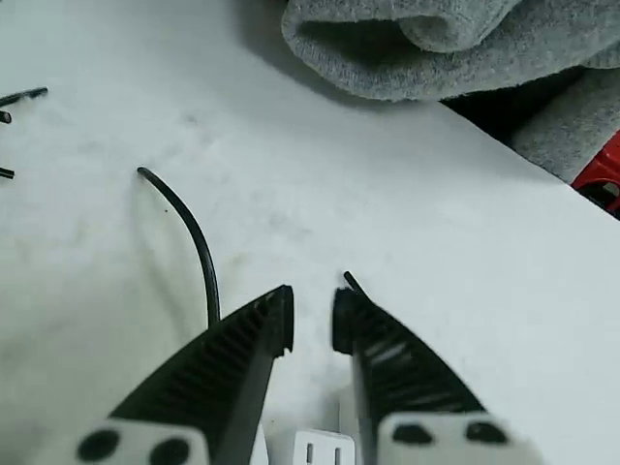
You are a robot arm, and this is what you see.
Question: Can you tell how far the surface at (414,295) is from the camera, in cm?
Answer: About 27 centimeters.

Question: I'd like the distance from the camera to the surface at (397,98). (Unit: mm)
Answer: About 328 millimeters.

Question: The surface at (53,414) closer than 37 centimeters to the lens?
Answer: Yep.

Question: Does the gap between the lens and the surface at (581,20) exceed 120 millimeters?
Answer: Yep.

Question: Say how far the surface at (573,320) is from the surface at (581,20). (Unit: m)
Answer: About 0.20 meters.

